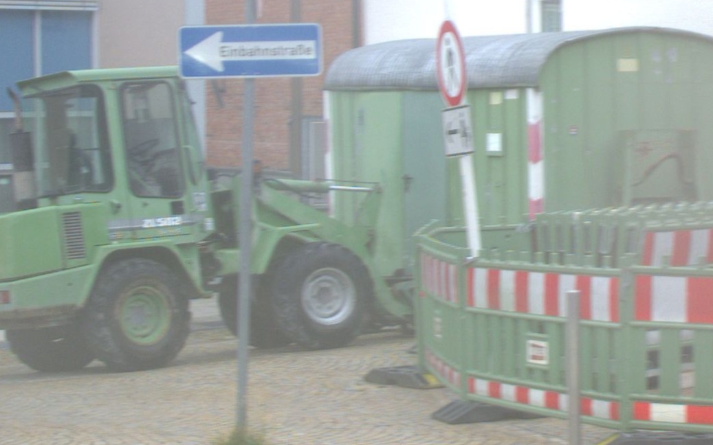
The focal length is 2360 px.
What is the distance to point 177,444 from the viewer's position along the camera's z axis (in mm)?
14738

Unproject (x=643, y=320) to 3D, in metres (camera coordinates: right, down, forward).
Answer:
(1.60, 0.54, 13.10)

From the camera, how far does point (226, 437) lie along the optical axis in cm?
1504

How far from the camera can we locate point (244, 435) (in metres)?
15.1

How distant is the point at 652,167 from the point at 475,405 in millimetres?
4783

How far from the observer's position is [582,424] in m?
13.6

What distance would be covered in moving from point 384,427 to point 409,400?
1439 millimetres

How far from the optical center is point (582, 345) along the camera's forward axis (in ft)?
45.0

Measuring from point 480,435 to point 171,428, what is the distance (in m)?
2.23

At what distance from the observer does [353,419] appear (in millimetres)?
15652

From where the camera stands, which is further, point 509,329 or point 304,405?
point 304,405

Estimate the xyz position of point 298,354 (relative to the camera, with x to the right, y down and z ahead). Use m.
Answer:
(-0.53, 1.20, 21.55)

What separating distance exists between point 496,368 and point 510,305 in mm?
513

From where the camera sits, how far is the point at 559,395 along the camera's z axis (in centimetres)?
1409

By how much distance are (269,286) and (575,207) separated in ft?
9.28

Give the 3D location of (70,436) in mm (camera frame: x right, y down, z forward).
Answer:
(-1852, 1379, 15337)

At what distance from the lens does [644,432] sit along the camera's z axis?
1291 cm

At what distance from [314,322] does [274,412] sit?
15.1ft

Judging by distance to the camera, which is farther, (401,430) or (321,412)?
(321,412)

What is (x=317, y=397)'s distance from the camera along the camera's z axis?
16991 millimetres
